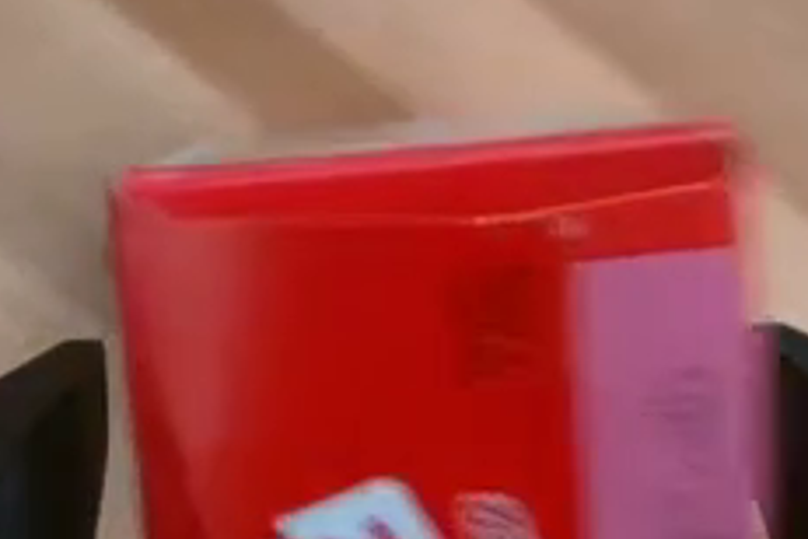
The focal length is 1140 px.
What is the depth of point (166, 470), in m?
0.075
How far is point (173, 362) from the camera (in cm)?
7.4
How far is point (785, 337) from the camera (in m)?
0.102
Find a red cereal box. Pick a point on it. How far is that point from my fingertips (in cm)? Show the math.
Where the fingertips would meet: at (433, 374), depth ≈ 10.9 cm
Red cereal box: at (449, 376), depth ≈ 7.4 cm
Ahead = object depth - fingertip depth = 7.4 - 10.9 = -3.5 cm
Right of the fingertips ≈ -0.2 cm
Down from the fingertips ≈ -0.6 cm
Distance = √(ahead² + right² + down²) = √((-3.5)² + (-0.2)² + (-0.6)²) = 3.6 cm
